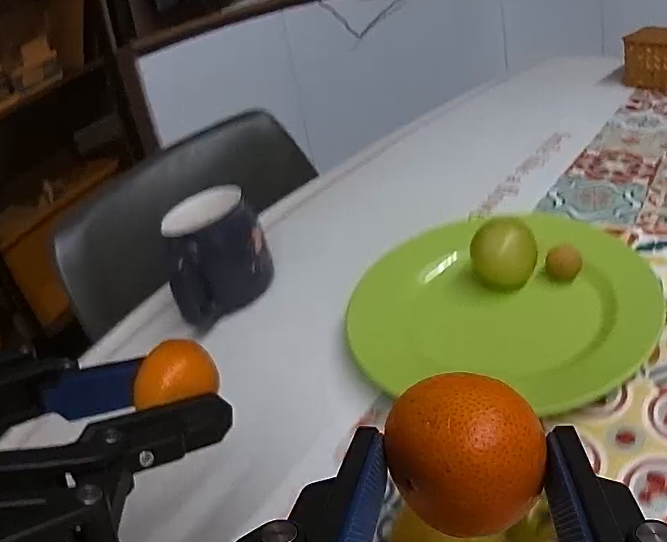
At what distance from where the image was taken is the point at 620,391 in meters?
0.251

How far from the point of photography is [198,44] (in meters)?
0.983

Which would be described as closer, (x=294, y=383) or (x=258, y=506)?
(x=258, y=506)

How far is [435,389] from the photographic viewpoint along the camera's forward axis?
0.106 metres

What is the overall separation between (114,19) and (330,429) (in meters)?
1.205

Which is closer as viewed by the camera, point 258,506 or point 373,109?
point 258,506

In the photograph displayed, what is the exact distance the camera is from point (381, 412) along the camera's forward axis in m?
0.295

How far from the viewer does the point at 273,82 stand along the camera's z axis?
1150 mm

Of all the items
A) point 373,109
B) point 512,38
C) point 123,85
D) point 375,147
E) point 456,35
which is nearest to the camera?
point 375,147

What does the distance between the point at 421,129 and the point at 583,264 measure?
0.444m

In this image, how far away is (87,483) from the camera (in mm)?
107

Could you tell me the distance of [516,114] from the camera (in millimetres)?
711

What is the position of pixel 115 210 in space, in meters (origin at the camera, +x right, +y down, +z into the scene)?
(-0.256, -0.071, 0.537)

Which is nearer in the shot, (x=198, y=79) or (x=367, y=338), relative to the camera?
(x=367, y=338)

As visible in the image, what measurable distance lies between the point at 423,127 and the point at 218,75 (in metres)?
0.552

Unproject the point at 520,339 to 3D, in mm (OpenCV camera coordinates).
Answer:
(120, 44, 306)

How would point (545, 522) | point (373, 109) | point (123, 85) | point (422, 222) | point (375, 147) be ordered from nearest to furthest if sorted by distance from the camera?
point (545, 522) → point (422, 222) → point (375, 147) → point (123, 85) → point (373, 109)

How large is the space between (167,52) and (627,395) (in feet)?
3.347

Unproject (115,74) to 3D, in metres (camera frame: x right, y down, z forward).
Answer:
(-0.506, -0.427, 0.976)

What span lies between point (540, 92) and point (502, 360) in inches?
26.36

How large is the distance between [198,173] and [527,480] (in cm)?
58.1

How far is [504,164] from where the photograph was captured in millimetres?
555

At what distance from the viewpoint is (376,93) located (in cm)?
140.2
